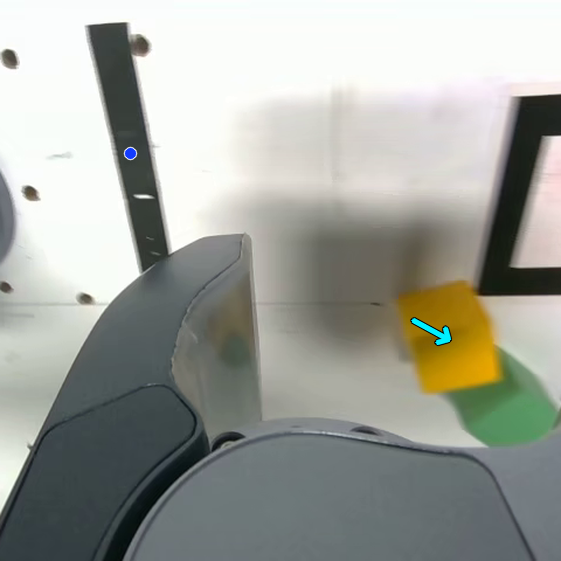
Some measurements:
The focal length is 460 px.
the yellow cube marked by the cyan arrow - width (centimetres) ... 4
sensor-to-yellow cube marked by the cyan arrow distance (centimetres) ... 23
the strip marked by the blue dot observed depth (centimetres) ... 23
